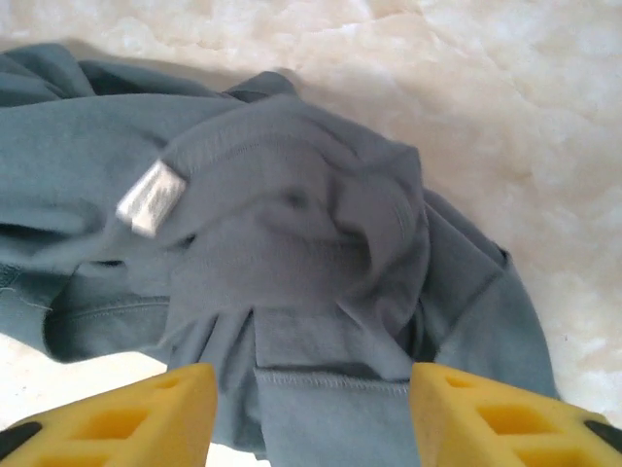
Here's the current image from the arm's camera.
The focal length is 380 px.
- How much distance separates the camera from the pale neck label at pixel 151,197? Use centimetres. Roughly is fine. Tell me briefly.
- About 16 centimetres.
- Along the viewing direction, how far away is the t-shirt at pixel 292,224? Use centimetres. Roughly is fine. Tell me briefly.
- The depth is 16 centimetres.
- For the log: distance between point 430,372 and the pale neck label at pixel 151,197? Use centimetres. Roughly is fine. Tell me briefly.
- Close to 13 centimetres.
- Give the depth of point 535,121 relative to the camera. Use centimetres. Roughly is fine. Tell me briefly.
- I'd estimate 24 centimetres.
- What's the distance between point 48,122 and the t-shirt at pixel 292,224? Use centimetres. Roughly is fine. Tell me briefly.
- Best guess: 11 centimetres.
